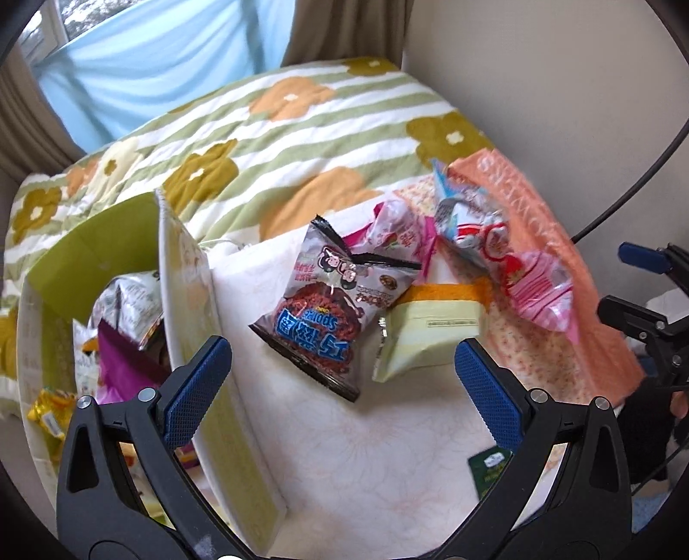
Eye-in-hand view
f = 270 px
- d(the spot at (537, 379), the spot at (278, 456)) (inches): 11.7
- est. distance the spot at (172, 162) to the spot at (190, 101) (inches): 14.7
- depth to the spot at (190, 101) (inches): 31.9
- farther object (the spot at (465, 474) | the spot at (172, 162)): spot at (172, 162)
